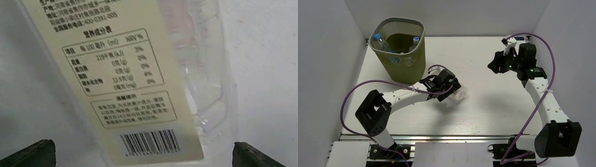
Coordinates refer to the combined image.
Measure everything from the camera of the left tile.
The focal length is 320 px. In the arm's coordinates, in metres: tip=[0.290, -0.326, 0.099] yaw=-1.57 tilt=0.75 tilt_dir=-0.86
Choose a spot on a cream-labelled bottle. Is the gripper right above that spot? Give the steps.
Cream-labelled bottle: pixel (112, 37)
Going straight down, the gripper lands at: (128, 138)
Gap right in the picture ≈ -0.011 m
Gap up in the picture ≈ 0.053 m
Picture right, in the arm's axes = (cos(yaw), sin(yaw)) = (cos(-1.57), sin(-1.57)) = (0.001, -1.000)
Picture up, in the arm's axes = (-sin(yaw), cos(yaw)) = (1.000, 0.001)
Move = gap right × picture right + gap up × picture up = -0.011 × (0.001, -1.000) + 0.053 × (1.000, 0.001) = (0.053, 0.011) m
Target = tip + move = (0.290, -0.326) + (0.053, 0.011) = (0.343, -0.315) m
Length of the move = √(0.053² + 0.011²) = 0.054 m
Lined up (within 0.02 m)? 0.054 ≥ 0.02, so no
